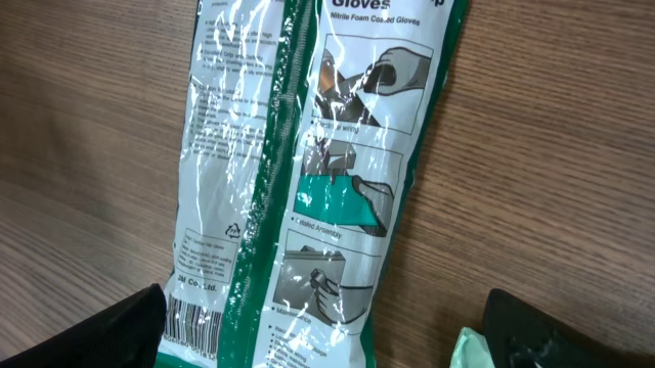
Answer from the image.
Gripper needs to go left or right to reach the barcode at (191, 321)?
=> left
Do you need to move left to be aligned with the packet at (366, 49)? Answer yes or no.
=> No
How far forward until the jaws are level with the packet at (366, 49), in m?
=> 0.090
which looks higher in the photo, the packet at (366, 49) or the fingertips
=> The packet at (366, 49)
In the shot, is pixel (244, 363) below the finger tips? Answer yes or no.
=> Yes
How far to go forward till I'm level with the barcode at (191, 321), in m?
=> 0.063
